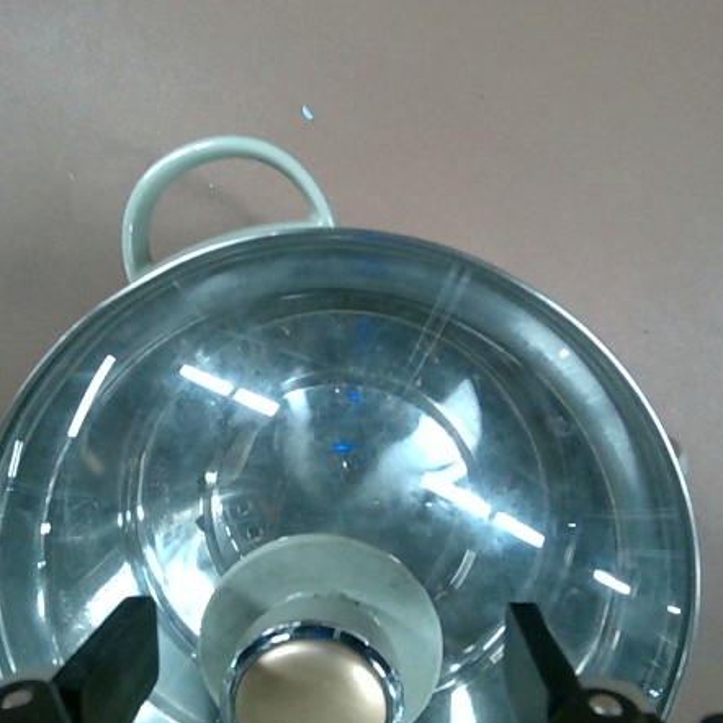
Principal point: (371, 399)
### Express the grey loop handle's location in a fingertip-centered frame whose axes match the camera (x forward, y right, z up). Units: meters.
(0.035, -0.039, 0.142)

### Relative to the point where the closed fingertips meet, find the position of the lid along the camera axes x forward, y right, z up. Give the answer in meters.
(0.126, 0.009, 0.067)

